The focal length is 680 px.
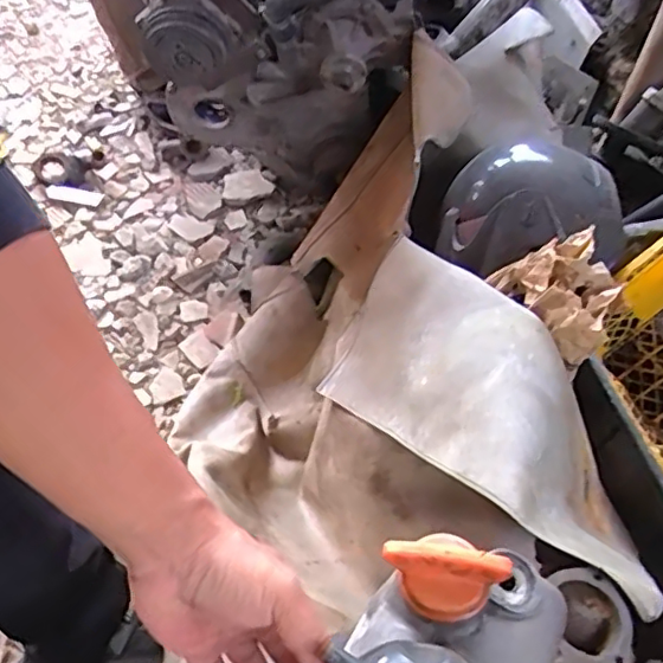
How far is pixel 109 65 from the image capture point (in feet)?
5.764

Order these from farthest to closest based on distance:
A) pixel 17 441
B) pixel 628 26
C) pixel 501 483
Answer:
pixel 628 26
pixel 501 483
pixel 17 441

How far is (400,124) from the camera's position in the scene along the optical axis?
1.047m

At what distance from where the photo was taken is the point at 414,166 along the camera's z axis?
1.006 m

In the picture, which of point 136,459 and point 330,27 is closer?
point 136,459

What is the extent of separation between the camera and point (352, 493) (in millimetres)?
903

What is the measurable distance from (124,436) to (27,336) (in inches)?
2.64

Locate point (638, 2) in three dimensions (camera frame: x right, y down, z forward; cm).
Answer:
(57.8, -61.8, 127.7)

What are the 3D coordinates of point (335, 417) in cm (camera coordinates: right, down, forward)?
(0.6, 11.8, 93.1)

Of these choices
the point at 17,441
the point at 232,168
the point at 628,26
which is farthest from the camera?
the point at 232,168

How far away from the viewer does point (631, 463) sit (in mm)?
783

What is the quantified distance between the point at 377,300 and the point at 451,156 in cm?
31.6

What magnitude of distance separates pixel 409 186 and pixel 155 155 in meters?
0.798

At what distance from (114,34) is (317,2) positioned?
69.8 centimetres

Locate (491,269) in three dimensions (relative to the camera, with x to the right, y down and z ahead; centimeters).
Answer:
(20.3, -7.9, 86.0)

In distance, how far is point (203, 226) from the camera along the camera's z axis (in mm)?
1481

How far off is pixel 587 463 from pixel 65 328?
63.7 centimetres

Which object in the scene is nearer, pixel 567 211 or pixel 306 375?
pixel 567 211

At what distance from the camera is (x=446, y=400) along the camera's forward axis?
0.709m

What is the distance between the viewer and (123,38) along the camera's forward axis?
1529mm

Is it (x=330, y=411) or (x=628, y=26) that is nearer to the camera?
(x=330, y=411)

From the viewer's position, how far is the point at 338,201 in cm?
123.4

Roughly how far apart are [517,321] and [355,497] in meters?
0.337
